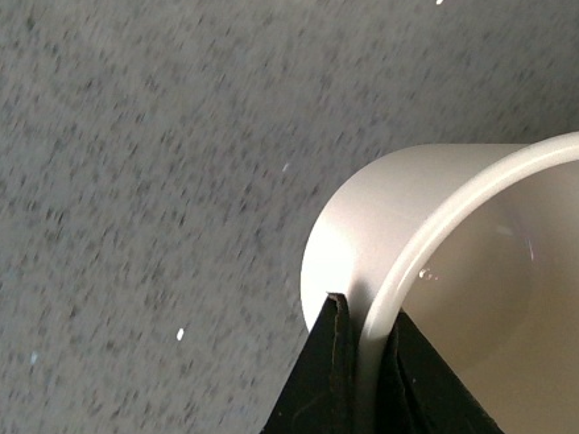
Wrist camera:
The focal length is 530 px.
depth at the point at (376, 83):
0.242 m
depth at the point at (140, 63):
0.239 m
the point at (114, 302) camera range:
0.230 m
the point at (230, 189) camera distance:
0.236 m
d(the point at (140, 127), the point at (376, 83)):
0.109 m
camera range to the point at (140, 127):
0.236 m
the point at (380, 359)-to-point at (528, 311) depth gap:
0.088 m
